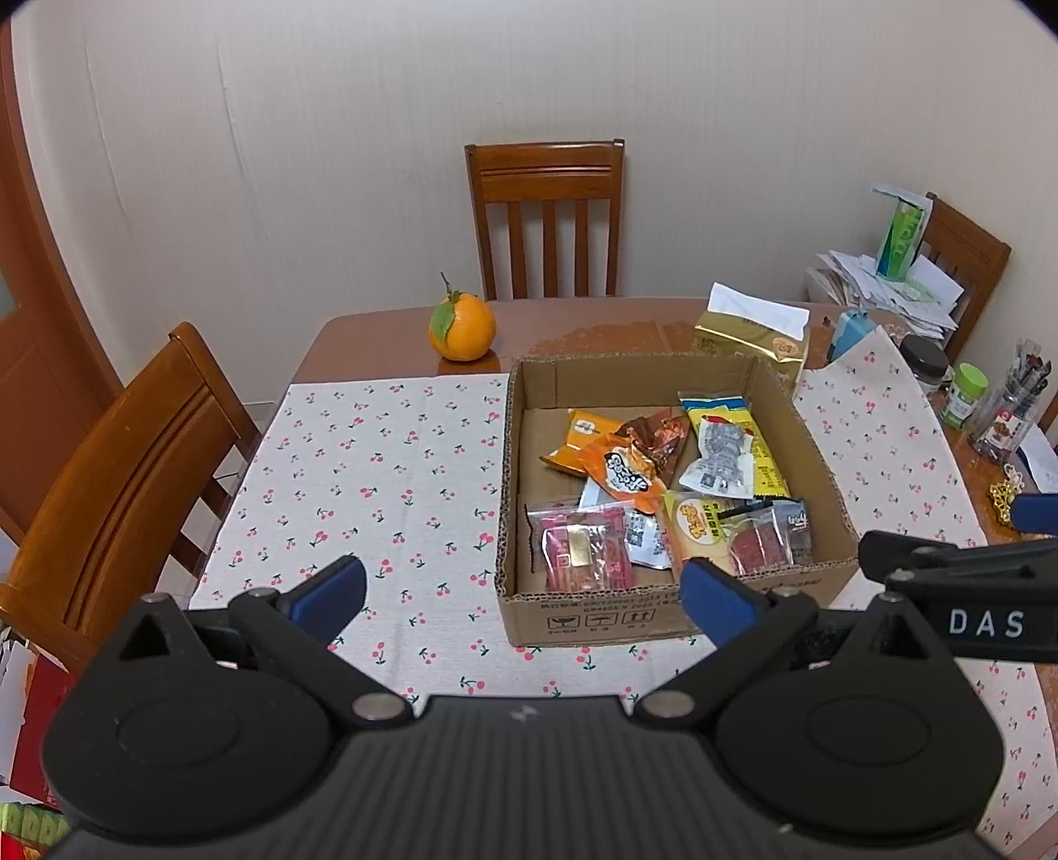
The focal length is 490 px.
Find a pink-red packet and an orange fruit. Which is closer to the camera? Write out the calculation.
Pink-red packet: pixel (582, 552), depth ~ 33.0 cm
Orange fruit: pixel (461, 329), depth ~ 54.8 cm
Compare the depths: 33.0 < 54.8
Closer to the camera: pink-red packet
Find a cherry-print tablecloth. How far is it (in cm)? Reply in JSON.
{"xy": [371, 463], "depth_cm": 47.5}
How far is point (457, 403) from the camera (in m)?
0.533
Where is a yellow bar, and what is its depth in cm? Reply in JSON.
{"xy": [761, 456], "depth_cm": 40.9}
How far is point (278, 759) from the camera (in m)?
0.045
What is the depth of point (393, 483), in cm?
45.4
